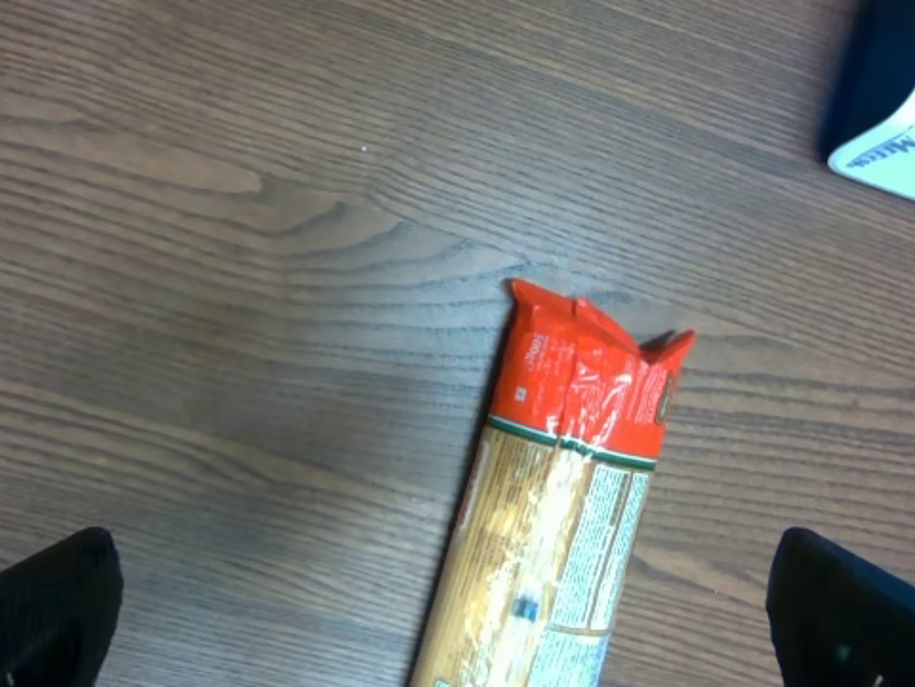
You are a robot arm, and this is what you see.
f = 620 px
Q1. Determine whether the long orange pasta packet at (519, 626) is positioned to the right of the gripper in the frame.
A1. Yes

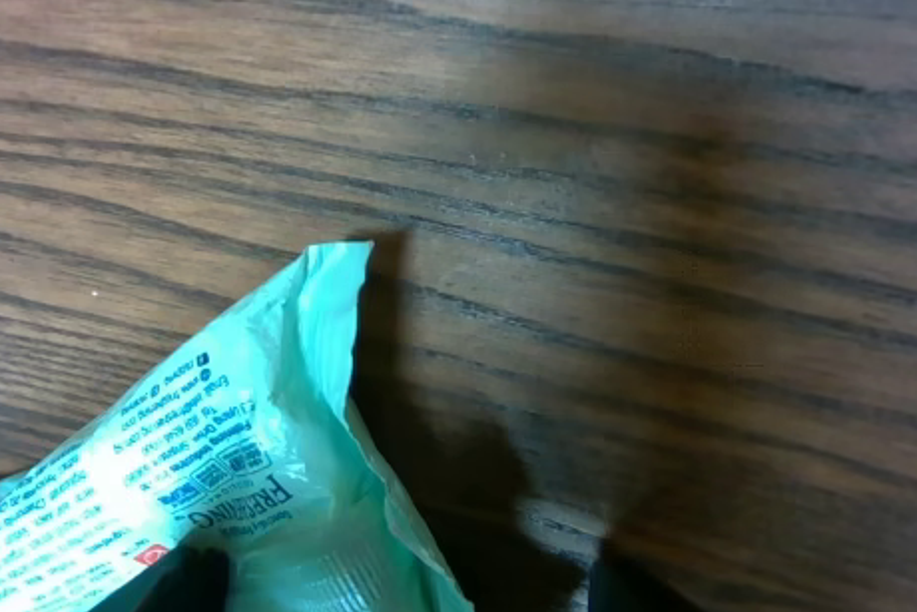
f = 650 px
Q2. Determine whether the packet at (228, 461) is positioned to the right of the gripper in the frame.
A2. No

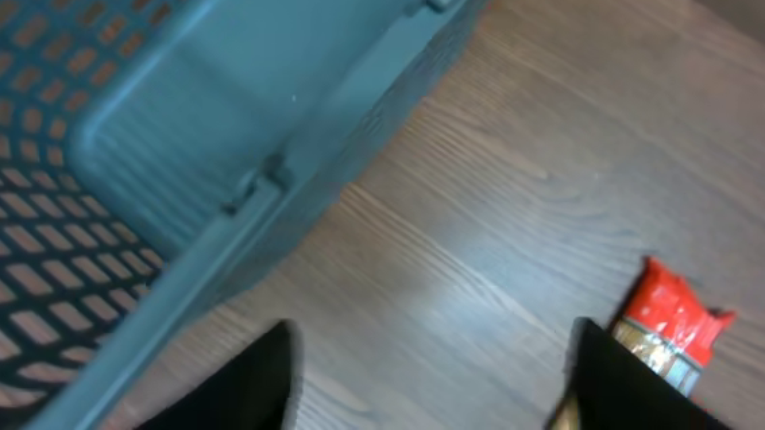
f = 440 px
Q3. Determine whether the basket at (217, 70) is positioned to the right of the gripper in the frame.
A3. No

